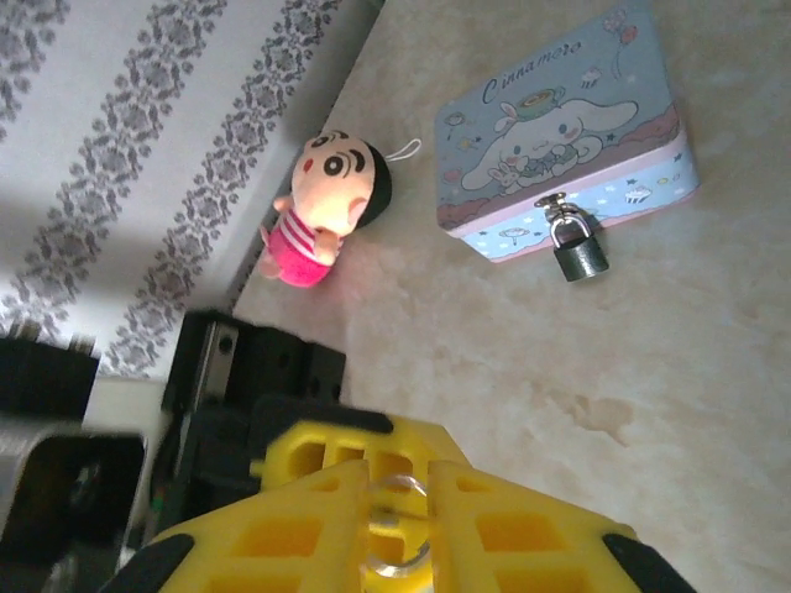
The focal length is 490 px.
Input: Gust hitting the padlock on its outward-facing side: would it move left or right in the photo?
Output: Left.
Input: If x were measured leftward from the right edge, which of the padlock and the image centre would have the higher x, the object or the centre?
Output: The centre.
